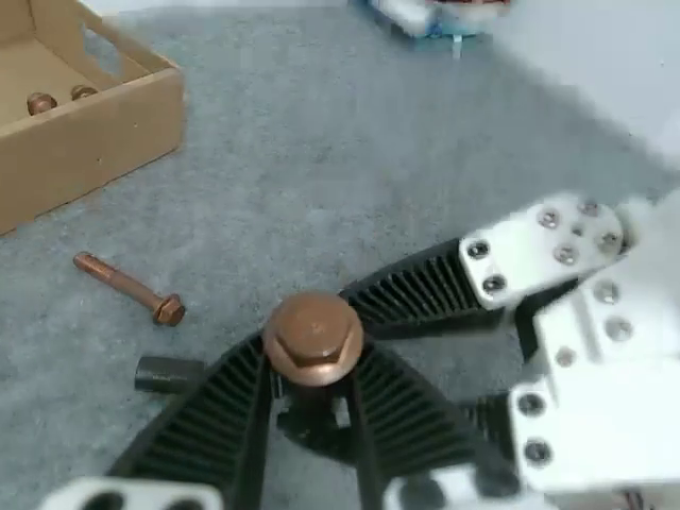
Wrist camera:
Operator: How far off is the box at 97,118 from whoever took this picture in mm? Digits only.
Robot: 292
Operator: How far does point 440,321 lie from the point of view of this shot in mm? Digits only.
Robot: 134
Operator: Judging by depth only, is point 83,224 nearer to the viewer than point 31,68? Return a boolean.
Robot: true
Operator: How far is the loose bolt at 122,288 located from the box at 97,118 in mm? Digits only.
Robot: 105
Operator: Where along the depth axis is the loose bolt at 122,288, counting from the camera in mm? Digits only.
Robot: 280
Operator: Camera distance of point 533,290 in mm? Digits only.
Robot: 120
